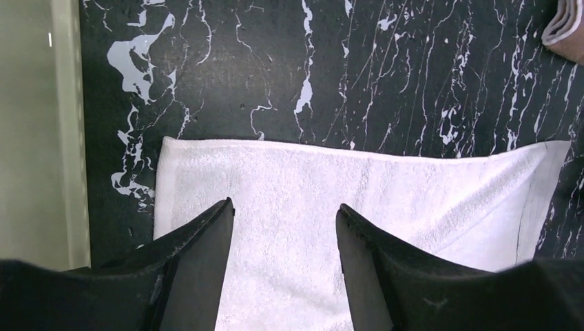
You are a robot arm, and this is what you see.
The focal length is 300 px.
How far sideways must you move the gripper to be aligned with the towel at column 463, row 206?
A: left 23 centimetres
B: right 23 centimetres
B
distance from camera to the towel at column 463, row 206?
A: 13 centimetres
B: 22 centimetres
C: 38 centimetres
C
